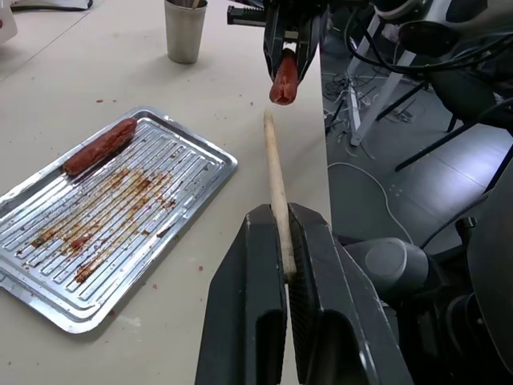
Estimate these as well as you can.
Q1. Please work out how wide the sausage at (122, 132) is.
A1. 1.8 cm

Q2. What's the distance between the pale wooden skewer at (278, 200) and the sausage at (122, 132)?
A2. 27.8 cm

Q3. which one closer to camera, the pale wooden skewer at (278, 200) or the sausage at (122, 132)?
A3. the pale wooden skewer

